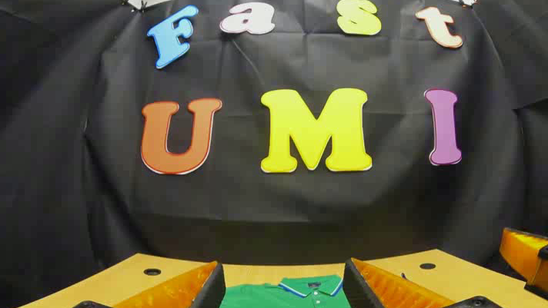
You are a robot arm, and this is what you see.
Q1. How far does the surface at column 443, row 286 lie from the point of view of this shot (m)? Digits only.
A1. 0.397

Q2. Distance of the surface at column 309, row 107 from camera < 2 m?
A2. yes

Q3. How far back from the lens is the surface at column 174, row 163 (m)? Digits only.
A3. 0.750

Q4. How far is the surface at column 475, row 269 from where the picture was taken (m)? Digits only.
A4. 0.436

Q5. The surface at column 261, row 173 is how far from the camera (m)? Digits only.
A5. 0.723

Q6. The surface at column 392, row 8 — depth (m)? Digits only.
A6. 0.808

